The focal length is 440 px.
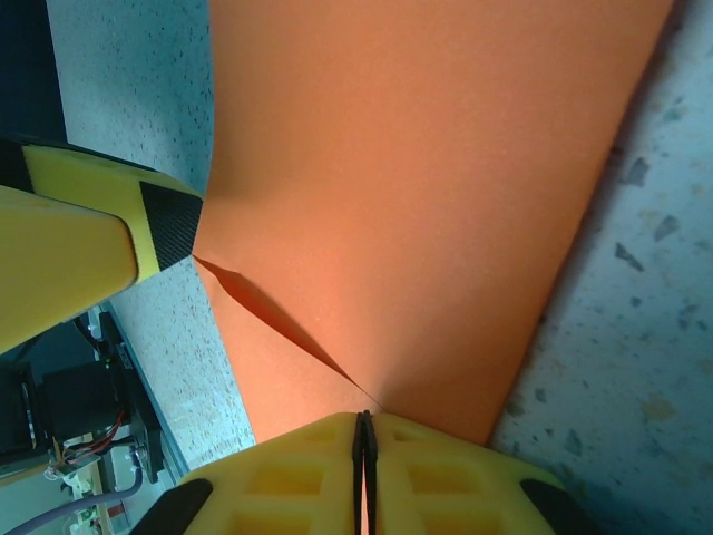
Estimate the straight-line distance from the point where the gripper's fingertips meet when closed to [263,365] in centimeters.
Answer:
4.2

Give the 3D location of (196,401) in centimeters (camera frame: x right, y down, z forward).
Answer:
(-8.8, 7.0, 23.6)

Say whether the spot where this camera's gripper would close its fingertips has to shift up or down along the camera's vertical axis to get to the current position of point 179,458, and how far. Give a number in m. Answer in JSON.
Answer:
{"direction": "down", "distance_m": 0.096}

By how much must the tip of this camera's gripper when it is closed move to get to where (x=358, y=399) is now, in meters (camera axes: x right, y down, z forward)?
(-0.001, -0.007, 0.002)

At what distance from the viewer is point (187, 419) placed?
0.852ft

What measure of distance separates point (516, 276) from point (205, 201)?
103 millimetres

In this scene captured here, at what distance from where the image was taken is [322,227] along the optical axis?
0.305 feet

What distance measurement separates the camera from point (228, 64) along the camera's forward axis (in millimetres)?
116

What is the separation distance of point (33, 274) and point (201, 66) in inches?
4.04

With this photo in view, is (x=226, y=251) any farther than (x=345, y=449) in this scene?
Yes

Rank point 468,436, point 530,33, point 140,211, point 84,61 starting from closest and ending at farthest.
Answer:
1. point 530,33
2. point 468,436
3. point 140,211
4. point 84,61

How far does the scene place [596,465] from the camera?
2.41 inches

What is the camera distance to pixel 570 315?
0.061 meters

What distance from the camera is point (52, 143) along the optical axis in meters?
0.146

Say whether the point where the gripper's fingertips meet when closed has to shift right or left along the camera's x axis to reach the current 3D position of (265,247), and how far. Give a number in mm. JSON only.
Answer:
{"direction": "left", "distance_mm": 25}

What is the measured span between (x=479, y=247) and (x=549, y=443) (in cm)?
3.2

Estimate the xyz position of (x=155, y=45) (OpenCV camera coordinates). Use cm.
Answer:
(-8.9, -10.0, 19.0)

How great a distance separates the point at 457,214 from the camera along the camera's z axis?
0.219ft

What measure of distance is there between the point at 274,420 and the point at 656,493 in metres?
0.097

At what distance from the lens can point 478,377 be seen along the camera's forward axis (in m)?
0.071

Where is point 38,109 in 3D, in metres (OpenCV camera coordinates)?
(-0.403, -0.204, 0.543)

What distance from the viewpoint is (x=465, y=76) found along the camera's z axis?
6.2 centimetres

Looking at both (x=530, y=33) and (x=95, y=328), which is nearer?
(x=530, y=33)

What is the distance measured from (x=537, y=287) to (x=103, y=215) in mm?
84

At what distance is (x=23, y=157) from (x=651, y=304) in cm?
16.6

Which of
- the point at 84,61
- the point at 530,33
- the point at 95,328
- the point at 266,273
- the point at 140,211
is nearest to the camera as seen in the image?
the point at 530,33
